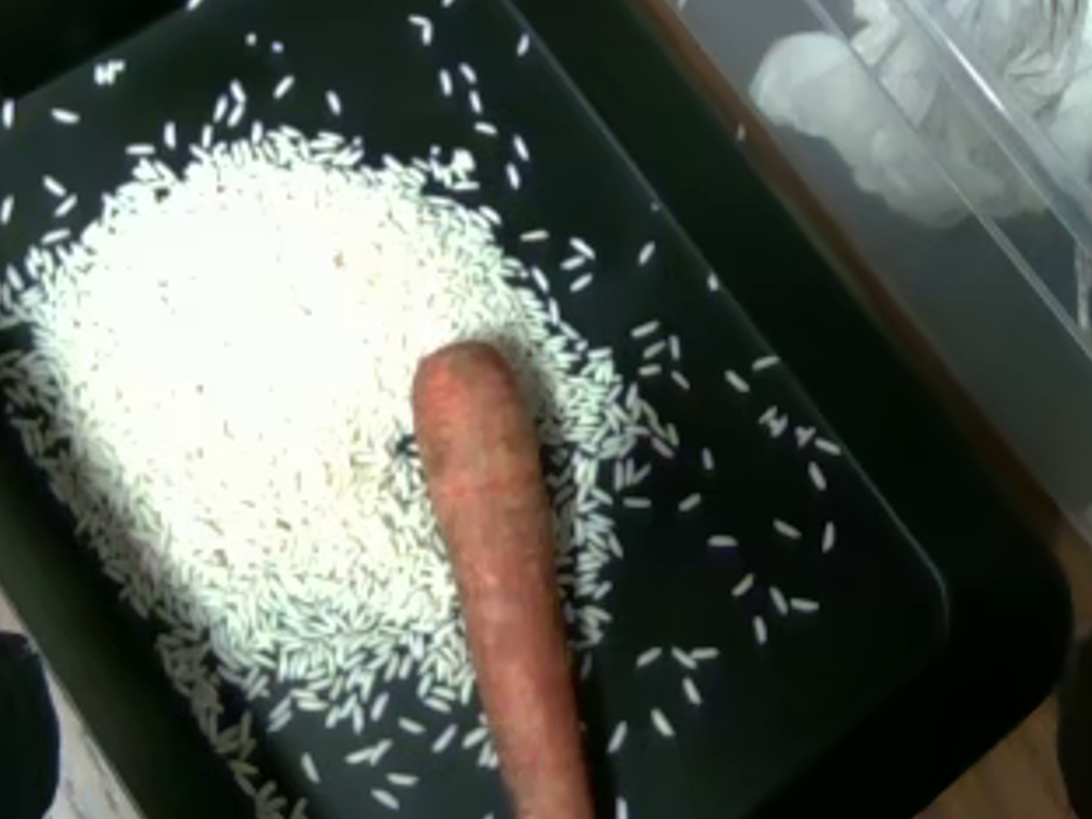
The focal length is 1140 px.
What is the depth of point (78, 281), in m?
0.281
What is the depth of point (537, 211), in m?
0.300
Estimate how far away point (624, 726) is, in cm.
27.0
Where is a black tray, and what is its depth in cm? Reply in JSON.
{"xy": [855, 708], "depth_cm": 27.7}
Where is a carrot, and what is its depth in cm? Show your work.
Position in the image: (474, 421)
Endpoints: (471, 639), (560, 620)
Span in the image = √((560 - 471)² + (639 - 620)²) = 91 px
Real span ≈ 2.0 cm
Depth = focal length × real span / span in the image = 1140 × 2.0 / 91 = 25.1 cm
